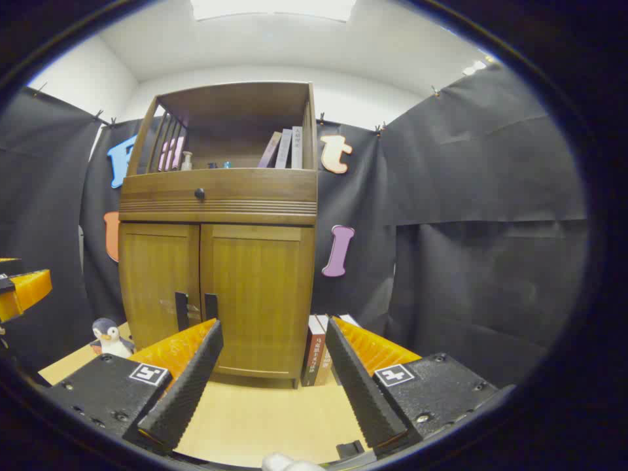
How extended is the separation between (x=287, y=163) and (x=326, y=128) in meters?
0.62

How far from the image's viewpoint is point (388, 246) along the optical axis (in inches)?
46.51

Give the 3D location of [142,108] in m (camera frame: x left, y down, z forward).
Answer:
(1.043, -0.984, 0.756)

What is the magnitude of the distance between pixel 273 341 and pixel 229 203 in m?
0.42

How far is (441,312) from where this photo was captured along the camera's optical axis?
0.72 meters

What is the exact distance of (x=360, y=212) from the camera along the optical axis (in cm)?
115.4

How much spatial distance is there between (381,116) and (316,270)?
4.219ft

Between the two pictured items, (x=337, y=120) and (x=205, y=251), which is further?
(x=337, y=120)

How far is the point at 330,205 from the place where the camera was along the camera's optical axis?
3.599ft

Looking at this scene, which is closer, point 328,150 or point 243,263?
point 243,263

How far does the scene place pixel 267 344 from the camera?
0.48 m

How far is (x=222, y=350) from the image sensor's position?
1.528 ft

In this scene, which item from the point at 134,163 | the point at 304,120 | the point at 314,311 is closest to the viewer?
the point at 134,163

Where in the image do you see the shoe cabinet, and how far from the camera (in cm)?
(221, 288), 46.0 cm

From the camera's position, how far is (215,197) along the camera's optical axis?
45.1cm

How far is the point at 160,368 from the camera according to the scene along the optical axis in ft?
0.18

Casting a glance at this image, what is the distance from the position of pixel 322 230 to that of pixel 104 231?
3.963 feet

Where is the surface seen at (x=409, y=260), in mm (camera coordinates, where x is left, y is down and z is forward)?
(-520, 143, 1037)
